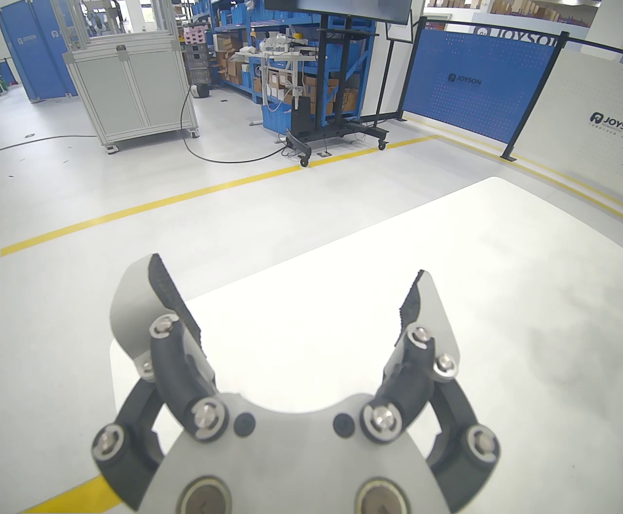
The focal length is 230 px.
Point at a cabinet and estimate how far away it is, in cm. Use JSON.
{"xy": [130, 87], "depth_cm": 199.7}
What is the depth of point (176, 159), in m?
2.150
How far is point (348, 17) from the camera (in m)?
1.693
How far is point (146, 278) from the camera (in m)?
0.085
